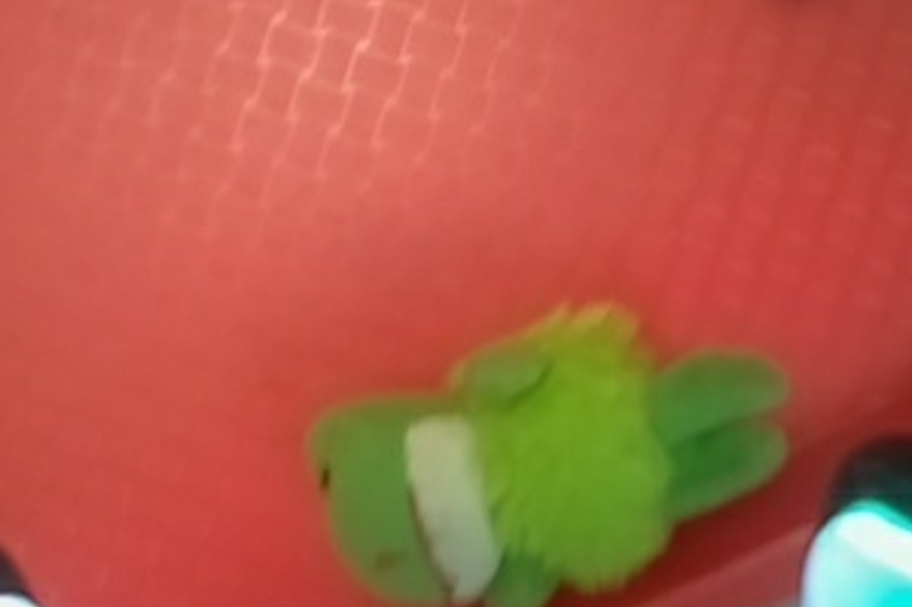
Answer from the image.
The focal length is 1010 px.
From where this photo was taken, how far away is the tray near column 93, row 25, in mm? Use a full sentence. From the viewpoint of this photo, the tray near column 93, row 25 is 188 millimetres away.
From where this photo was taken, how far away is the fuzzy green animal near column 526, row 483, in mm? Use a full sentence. From the viewpoint of this photo, the fuzzy green animal near column 526, row 483 is 155 millimetres away.
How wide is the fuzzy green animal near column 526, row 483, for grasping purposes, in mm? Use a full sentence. A grasp on the fuzzy green animal near column 526, row 483 requires a jaw opening of about 44 millimetres.
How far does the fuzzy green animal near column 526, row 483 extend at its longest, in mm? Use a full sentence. Measured end to end, the fuzzy green animal near column 526, row 483 is approximately 74 millimetres.
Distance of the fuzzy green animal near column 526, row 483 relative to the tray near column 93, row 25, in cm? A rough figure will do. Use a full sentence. The estimated distance from the fuzzy green animal near column 526, row 483 to the tray near column 93, row 25 is 12 centimetres.
